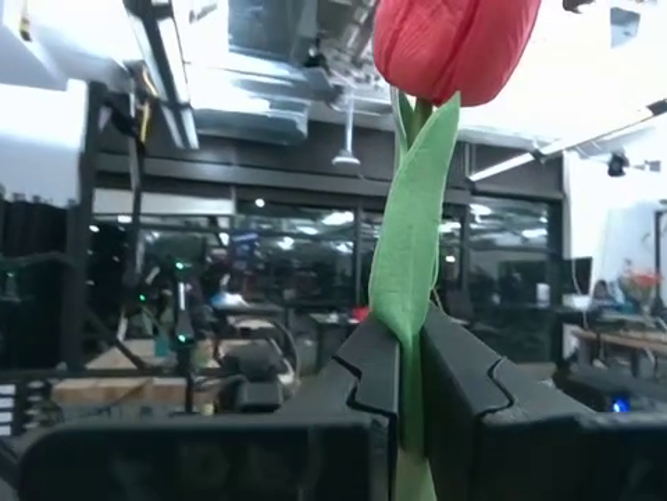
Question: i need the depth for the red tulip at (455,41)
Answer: I'd estimate 95 mm.

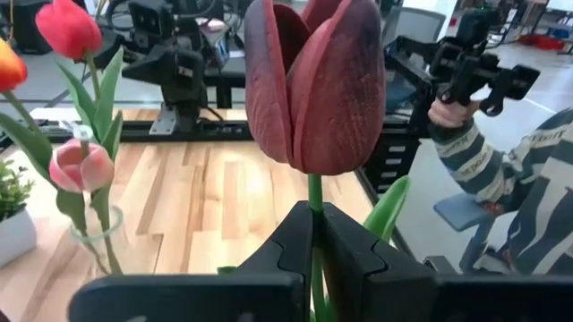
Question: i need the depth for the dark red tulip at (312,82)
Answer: I'd estimate 79 mm.

